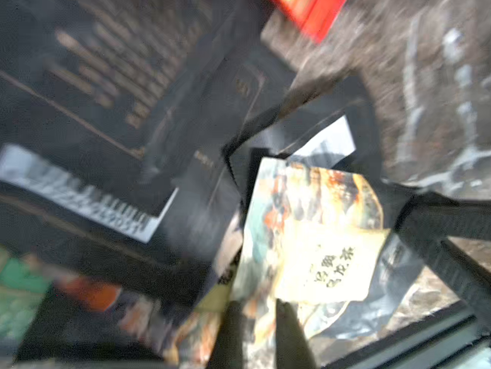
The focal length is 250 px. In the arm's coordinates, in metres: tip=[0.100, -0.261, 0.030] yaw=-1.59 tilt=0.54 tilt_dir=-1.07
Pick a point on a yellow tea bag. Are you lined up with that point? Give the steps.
Yellow tea bag: pixel (318, 248)
Going straight down, the gripper lands at: (266, 313)
Gap right in the image ≈ 0.021 m
Gap up in the image ≈ 0.022 m
Image right, in the arm's axes = (cos(yaw), sin(yaw)) = (cos(-1.59), sin(-1.59)) = (-0.019, -1.000)
Image up, in the arm's axes = (-sin(yaw), cos(yaw)) = (1.000, -0.019)
Move = gap right × image right + gap up × image up = 0.021 × (-0.019, -1.000) + 0.022 × (1.000, -0.019) = (0.022, -0.021) m
New position = tip + move = (0.100, -0.261) + (0.022, -0.021) = (0.122, -0.282) m
Length of the move = √(0.022² + (-0.021)²) = 0.030 m
Lined up (within 0.02 m)? 0.030 ≥ 0.02, so no
